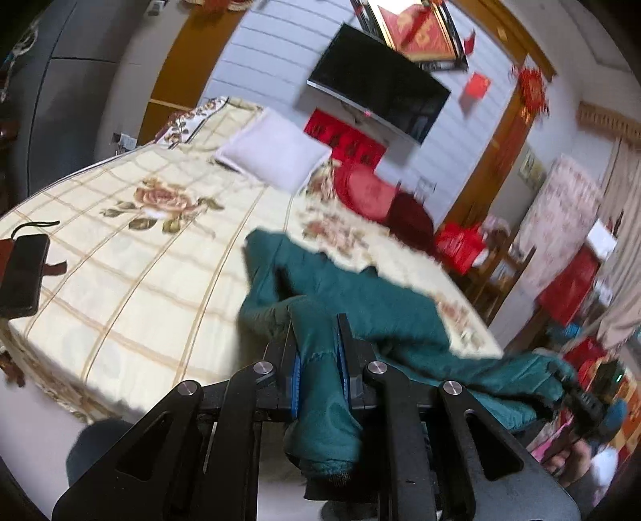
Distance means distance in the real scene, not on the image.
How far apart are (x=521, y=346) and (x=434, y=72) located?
215.7cm

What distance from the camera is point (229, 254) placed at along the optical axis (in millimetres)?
451

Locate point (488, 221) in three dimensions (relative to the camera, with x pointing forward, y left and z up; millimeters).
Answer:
(1431, -1217, 289)

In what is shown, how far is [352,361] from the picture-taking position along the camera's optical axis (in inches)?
3.16

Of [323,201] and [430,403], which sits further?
[323,201]

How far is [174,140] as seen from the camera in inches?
32.75

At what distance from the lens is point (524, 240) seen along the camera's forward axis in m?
1.388

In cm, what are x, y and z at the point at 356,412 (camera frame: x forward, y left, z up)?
(6.3, -1.2, -4.4)

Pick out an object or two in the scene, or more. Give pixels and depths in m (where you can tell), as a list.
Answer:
- white pillow (277,154): 0.951 m
- floral bed (132,281): 0.282 m
- green padded jacket (361,305)

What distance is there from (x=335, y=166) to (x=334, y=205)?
0.853 ft

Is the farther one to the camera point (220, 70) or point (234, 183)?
point (220, 70)

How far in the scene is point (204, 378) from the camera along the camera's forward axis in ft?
0.792

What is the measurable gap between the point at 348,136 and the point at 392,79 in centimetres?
43.9

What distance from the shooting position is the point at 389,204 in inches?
55.64

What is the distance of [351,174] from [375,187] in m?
0.163

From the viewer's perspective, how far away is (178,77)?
3.039 feet

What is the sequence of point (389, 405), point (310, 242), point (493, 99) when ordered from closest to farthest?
point (389, 405) → point (310, 242) → point (493, 99)

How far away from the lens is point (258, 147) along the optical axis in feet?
3.013
